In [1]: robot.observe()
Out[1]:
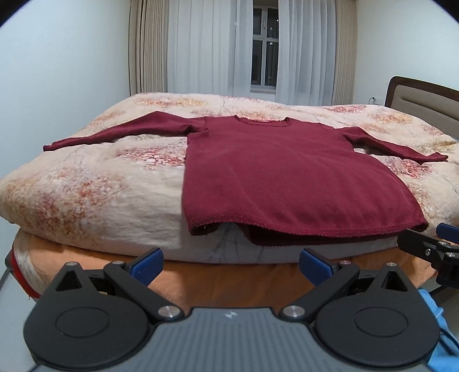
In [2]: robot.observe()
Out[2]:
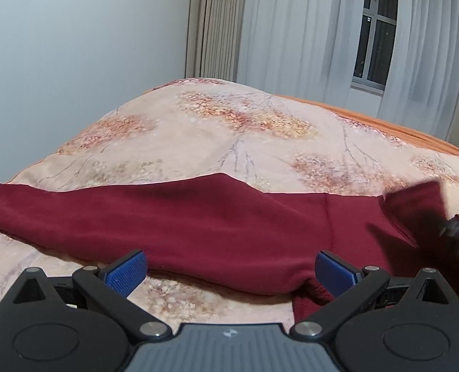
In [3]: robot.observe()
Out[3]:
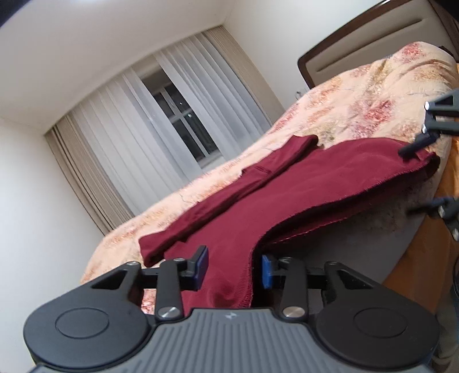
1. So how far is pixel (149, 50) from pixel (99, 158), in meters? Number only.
1.67
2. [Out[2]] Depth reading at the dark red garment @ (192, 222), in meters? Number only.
0.26
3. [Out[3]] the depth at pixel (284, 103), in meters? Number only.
2.86
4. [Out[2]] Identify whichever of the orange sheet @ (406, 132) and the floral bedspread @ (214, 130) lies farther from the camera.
orange sheet
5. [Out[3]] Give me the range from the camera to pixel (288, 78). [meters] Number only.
2.38
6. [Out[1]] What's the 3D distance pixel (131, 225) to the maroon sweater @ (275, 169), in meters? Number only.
0.21
